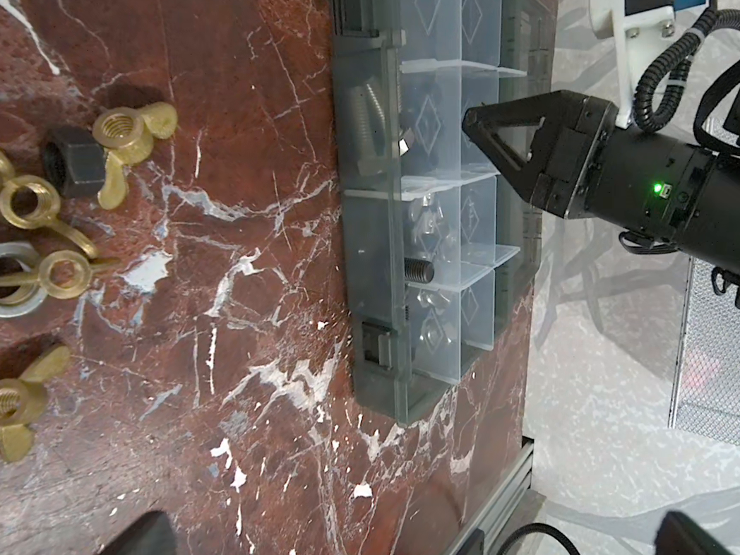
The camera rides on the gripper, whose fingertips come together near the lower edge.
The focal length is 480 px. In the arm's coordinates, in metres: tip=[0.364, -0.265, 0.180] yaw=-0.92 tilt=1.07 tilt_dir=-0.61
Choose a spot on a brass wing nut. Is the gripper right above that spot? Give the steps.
Brass wing nut: pixel (15, 398)
Spot straight below the gripper: (46, 375)
Offset right in the picture ≈ -0.009 m
Offset up in the picture ≈ -0.006 m
Picture right, in the arm's axes = (cos(yaw), sin(yaw)) = (cos(-0.92), sin(-0.92)) = (0.606, -0.796)
Picture up, in the arm's axes = (-sin(yaw), cos(yaw)) = (0.796, 0.606)
Move = offset right · picture right + offset up · picture up = -0.009 · (0.606, -0.796) + (-0.006) · (0.796, 0.606) = (-0.010, 0.004) m
New position = tip + move = (0.364, -0.265) + (-0.010, 0.004) = (0.354, -0.261) m
Length of the move = √((-0.010)² + 0.004²) = 0.011 m
Lined up (within 0.02 m)? 0.011 < 0.02, so yes
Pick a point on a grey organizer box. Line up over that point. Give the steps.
Grey organizer box: pixel (433, 13)
Spot straight below the gripper: (46, 375)
Offset right in the picture ≈ 0.219 m
Offset up in the picture ≈ 0.159 m
Picture right, in the arm's axes = (cos(yaw), sin(yaw)) = (cos(-0.92), sin(-0.92)) = (0.606, -0.796)
Picture up, in the arm's axes = (-sin(yaw), cos(yaw)) = (0.796, 0.606)
Move = offset right · picture right + offset up · picture up = 0.219 · (0.606, -0.796) + 0.159 · (0.796, 0.606) = (0.259, -0.078) m
New position = tip + move = (0.364, -0.265) + (0.259, -0.078) = (0.623, -0.343) m
Length of the move = √(0.259² + (-0.078)²) = 0.270 m
Lined up before moving (within 0.02 m)? 0.270 ≥ 0.02, so no
